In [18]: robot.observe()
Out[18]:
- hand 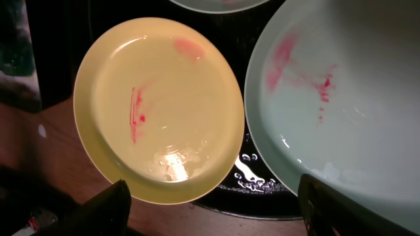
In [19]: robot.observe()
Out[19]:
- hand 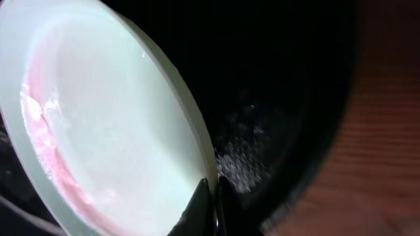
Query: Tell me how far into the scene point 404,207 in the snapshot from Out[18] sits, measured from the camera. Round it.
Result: Point 404,207 in the snapshot from Out[18] is at a depth of 17 cm.
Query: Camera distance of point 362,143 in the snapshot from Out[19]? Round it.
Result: Point 362,143 in the snapshot from Out[19] has a depth from the camera of 15 cm.
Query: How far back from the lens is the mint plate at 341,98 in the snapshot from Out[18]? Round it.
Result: The range from the camera to the mint plate at 341,98 in the snapshot from Out[18] is 16 cm.
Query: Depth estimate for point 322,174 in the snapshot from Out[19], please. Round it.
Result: Looking through the camera, point 322,174 in the snapshot from Out[19] is about 16 cm away.
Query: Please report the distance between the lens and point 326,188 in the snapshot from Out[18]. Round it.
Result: Relative to the camera, point 326,188 in the snapshot from Out[18] sits at a depth of 8 cm.
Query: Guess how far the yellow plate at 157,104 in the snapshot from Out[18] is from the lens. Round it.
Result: The yellow plate at 157,104 in the snapshot from Out[18] appears at a camera distance of 22 cm.
